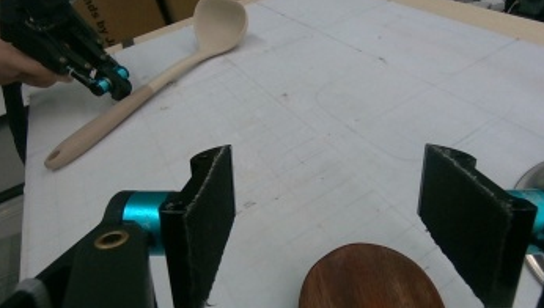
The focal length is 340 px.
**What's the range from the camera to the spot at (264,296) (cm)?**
20 centimeters from the camera.

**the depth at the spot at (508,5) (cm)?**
143 centimeters.

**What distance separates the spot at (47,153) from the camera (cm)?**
Estimated at 37 centimeters.

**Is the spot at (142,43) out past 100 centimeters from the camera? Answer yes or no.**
No

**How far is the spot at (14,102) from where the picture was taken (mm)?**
Somewhere near 443 millimeters.

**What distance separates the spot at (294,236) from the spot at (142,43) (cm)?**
My estimate is 46 centimeters.

